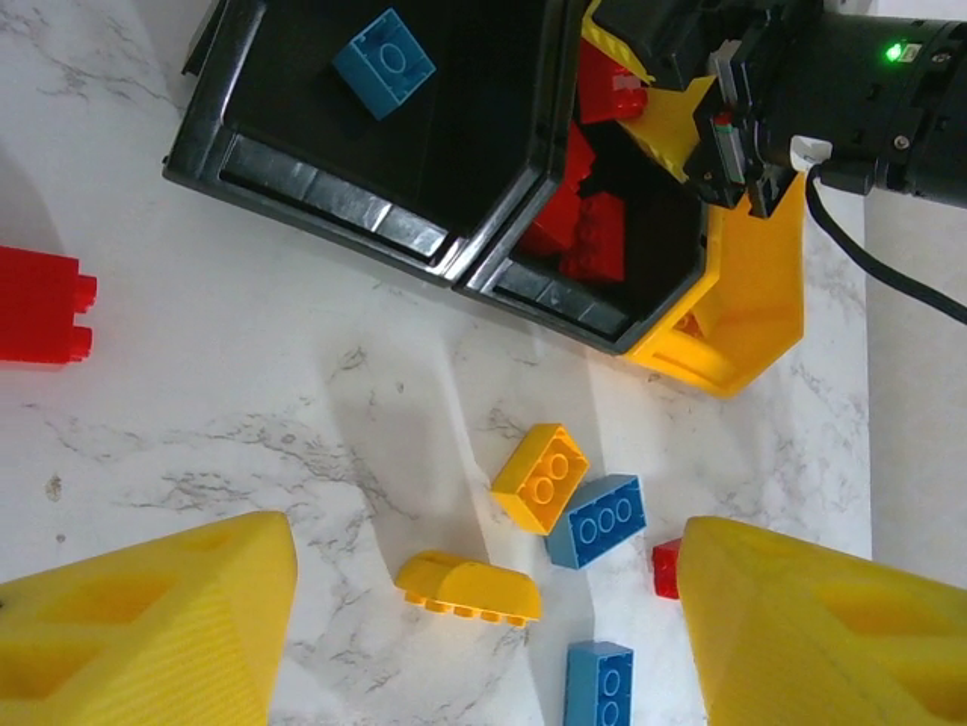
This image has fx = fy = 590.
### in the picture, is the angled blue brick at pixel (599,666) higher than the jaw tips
No.

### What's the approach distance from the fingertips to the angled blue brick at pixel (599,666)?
Approx. 124 millimetres.

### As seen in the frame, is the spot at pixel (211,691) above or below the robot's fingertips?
In the frame, the spot at pixel (211,691) is below the robot's fingertips.

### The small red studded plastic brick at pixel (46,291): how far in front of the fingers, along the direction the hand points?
Approx. 84 millimetres.

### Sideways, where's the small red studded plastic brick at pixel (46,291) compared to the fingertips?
127 millimetres left.

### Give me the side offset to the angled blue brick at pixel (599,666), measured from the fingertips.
Close to 59 millimetres right.

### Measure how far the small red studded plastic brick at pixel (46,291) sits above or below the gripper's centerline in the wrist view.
Estimate: 8 millimetres up.

